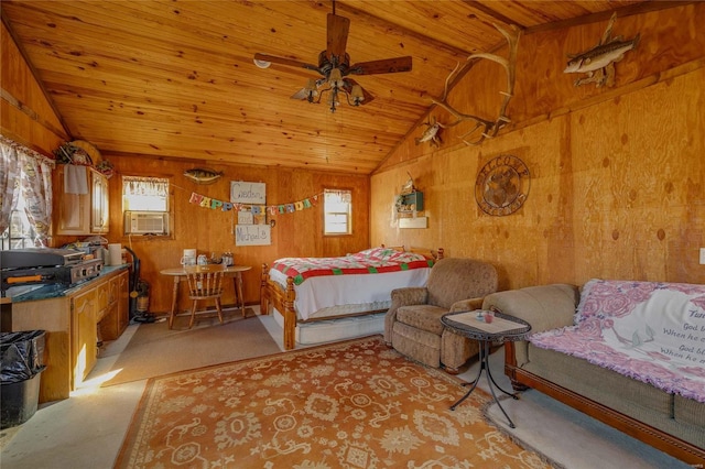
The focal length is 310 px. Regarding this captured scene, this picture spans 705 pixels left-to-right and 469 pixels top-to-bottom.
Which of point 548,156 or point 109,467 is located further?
point 548,156

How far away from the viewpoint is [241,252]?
5.31 meters

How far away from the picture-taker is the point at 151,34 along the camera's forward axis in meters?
2.97

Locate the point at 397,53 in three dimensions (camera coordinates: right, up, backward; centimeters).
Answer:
(51, 206, -357)

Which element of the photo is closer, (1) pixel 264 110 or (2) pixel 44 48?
(2) pixel 44 48

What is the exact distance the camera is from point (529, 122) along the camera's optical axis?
3.23m

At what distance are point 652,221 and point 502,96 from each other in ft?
6.37

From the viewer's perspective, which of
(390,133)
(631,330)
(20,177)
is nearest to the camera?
(631,330)

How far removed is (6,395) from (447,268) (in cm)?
368

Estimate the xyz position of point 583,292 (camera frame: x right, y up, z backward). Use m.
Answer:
(1.90, -0.48, -2.58)

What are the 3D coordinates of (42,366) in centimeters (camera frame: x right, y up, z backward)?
(-222, -94, -225)

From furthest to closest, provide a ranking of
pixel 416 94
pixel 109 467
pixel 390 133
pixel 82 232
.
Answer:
1. pixel 390 133
2. pixel 416 94
3. pixel 82 232
4. pixel 109 467

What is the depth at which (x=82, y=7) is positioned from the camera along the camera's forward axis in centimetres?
267

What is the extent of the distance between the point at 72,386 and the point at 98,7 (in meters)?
3.15

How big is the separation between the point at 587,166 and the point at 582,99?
0.60 metres

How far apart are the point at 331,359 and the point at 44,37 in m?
4.02

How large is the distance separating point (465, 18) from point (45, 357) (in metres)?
4.59

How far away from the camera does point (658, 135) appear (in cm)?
234

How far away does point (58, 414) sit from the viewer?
221cm

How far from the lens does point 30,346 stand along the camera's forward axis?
213 centimetres

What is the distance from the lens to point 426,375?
9.09 ft

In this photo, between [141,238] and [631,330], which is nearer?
[631,330]

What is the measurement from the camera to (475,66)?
3.86m
